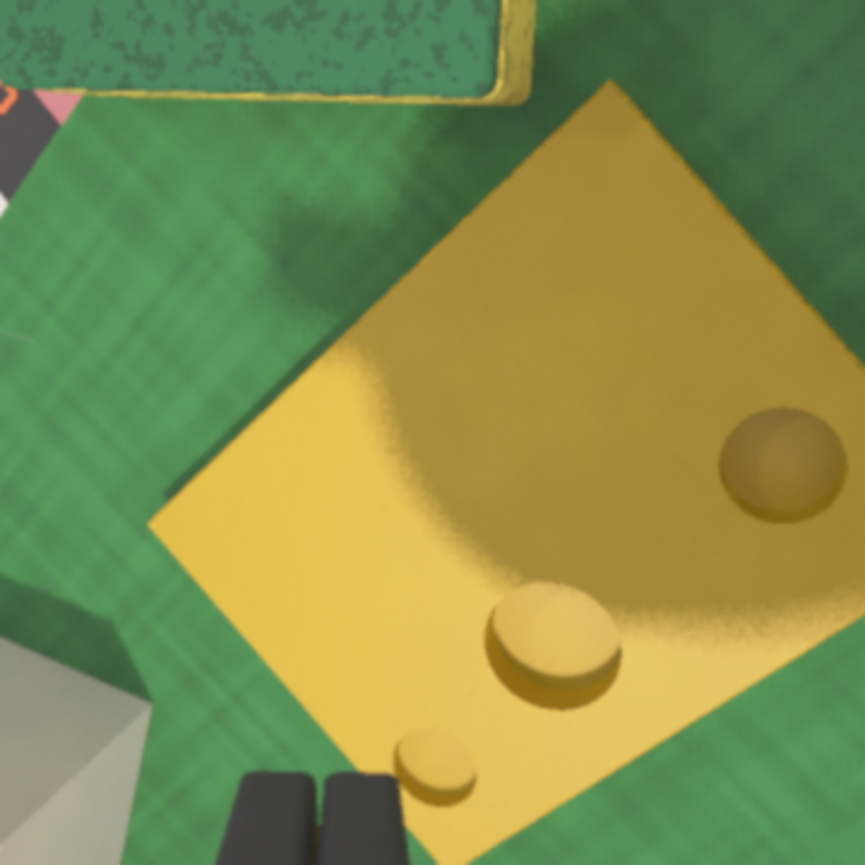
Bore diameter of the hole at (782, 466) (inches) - 0.8 inches
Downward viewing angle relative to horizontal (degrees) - 68°
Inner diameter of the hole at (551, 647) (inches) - 1.1 inches
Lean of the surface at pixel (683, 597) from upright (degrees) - 90°
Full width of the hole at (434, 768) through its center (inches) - 0.7 inches
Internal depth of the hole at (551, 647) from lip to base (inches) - 0.3 inches
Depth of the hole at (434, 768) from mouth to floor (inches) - 0.2 inches
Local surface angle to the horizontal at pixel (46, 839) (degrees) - 90°
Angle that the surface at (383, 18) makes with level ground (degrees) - 0°
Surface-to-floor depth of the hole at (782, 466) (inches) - 0.3 inches
